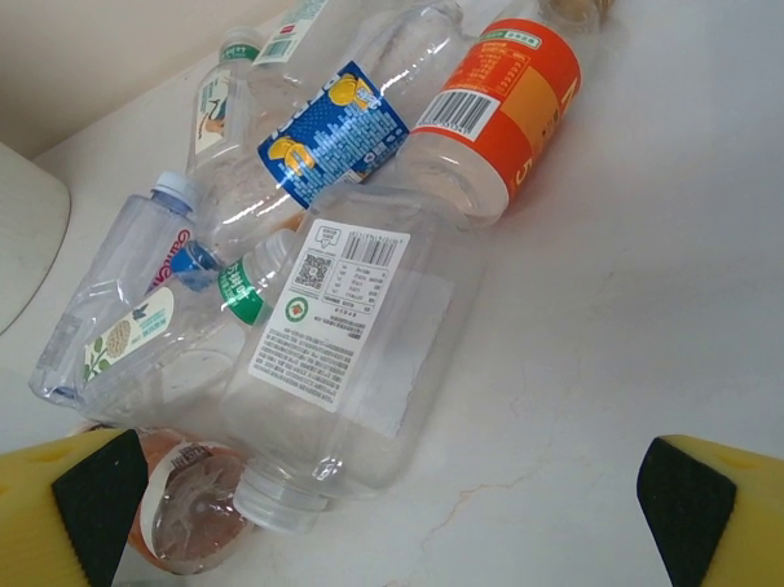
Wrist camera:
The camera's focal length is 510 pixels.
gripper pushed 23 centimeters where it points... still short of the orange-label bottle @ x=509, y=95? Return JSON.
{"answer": false}
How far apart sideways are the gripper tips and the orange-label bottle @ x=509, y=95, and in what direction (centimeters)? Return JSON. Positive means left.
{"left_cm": -5.2}
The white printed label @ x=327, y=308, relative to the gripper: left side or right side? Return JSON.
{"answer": "left"}
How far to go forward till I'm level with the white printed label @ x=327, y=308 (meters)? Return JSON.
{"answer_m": 0.136}
